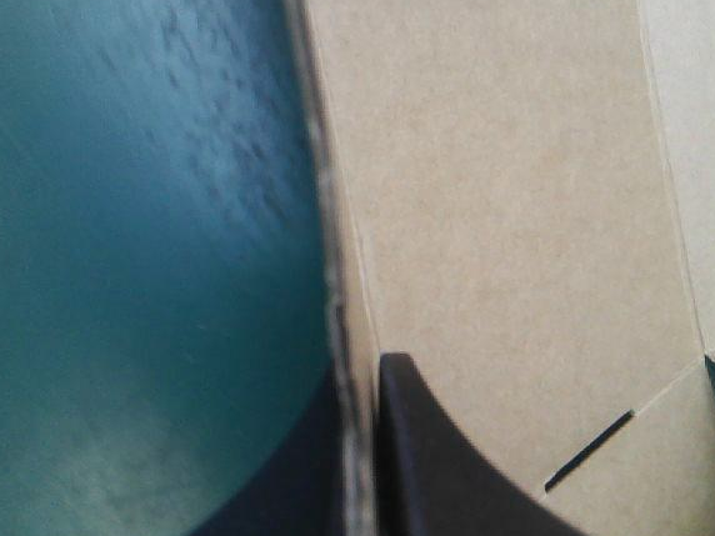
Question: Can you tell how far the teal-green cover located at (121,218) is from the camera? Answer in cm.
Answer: The camera is 24.4 centimetres from the teal-green cover located at (121,218).

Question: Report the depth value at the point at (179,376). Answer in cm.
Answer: 25.0 centimetres, roughly.

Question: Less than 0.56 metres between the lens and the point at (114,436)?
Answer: Yes

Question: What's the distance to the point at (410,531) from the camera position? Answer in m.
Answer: That's 0.067 metres.

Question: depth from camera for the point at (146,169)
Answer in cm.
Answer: 24.0 centimetres, roughly.

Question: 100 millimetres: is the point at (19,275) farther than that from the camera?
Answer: Yes

